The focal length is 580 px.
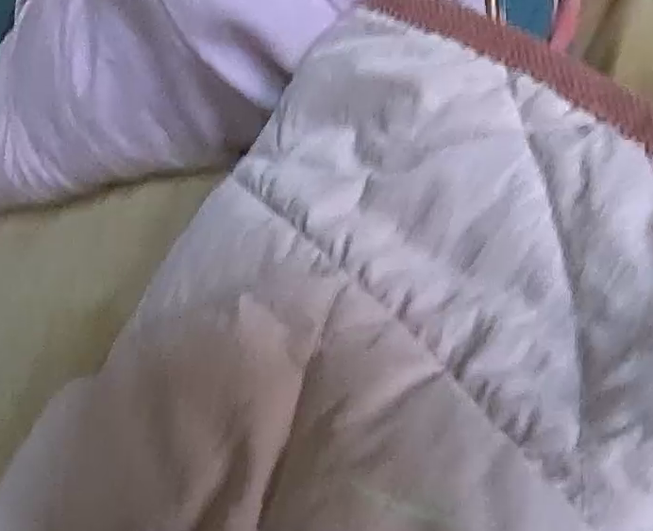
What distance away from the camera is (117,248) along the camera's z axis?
0.220 meters

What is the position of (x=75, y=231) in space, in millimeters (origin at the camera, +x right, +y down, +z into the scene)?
(-120, -20, 260)

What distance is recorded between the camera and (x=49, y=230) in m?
0.285

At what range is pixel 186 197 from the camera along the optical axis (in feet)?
0.679

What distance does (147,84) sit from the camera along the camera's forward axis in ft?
0.695

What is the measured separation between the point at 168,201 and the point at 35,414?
9.5cm

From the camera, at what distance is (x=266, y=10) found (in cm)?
14.8

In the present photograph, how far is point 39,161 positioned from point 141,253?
12.2cm

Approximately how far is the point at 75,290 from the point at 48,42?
4.80 inches

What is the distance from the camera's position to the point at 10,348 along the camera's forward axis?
0.801ft

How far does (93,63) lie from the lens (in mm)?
222

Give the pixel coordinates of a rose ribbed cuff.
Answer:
(634, 133)

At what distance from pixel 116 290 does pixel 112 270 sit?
1.3cm

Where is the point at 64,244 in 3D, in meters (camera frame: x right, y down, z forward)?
(-0.125, -0.015, 0.260)

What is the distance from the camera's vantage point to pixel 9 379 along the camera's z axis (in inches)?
8.92
